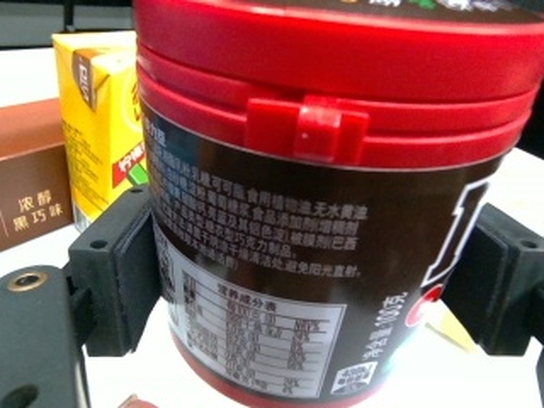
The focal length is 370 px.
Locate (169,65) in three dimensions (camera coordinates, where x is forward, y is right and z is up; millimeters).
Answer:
(48, -13, 18)

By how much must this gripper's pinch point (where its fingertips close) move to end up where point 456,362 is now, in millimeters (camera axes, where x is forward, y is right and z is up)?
(82, 90, -77)

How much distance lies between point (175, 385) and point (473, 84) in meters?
0.160

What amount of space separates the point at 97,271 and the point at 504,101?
70 millimetres

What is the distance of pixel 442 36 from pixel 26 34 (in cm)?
176.2

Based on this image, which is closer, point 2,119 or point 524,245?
point 524,245

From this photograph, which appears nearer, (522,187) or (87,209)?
(87,209)

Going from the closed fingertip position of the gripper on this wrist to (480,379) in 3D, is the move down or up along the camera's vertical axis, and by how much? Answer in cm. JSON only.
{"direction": "down", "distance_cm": 8.4}

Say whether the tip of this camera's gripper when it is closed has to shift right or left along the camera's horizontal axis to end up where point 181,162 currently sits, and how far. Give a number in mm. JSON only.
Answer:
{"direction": "left", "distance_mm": 22}

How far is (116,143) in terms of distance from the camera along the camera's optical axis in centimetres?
15.5

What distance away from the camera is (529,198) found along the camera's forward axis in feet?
1.174

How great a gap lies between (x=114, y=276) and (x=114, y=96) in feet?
0.316

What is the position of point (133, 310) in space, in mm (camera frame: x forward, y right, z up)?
(77, -29, -22)

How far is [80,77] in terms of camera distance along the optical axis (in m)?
0.146

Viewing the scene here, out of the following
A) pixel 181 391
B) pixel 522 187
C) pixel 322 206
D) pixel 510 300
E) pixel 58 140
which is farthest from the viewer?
pixel 522 187

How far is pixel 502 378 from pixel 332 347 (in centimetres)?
18.3

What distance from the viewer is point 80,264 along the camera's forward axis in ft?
0.225

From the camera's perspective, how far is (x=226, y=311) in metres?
0.065

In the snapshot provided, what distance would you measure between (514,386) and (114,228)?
0.217 metres

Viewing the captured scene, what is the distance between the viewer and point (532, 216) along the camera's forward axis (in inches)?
12.97

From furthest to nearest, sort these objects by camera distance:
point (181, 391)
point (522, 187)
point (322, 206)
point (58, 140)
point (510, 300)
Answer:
point (522, 187) > point (58, 140) > point (181, 391) > point (510, 300) > point (322, 206)

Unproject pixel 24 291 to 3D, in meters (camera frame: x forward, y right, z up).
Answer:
(0.061, -0.042, -0.015)

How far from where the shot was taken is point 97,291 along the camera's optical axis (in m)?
0.070

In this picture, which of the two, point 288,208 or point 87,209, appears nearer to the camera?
point 288,208

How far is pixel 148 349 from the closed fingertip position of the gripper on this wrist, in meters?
0.101

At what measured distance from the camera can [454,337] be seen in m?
0.197

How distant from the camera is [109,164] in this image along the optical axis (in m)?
0.158
